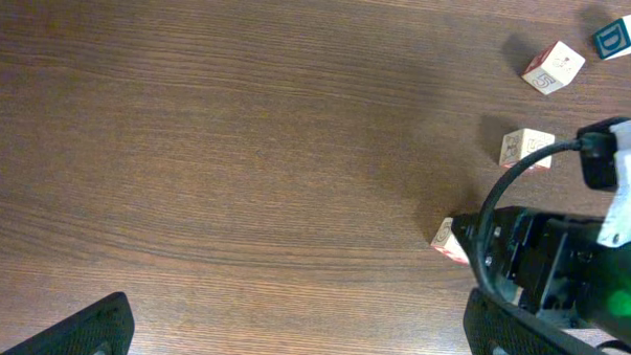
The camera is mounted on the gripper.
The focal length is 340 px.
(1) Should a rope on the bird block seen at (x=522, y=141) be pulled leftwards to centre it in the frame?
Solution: yes
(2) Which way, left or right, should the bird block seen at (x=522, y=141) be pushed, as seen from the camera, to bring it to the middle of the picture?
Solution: left
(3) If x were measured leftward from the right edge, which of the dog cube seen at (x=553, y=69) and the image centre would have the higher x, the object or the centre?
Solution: the centre
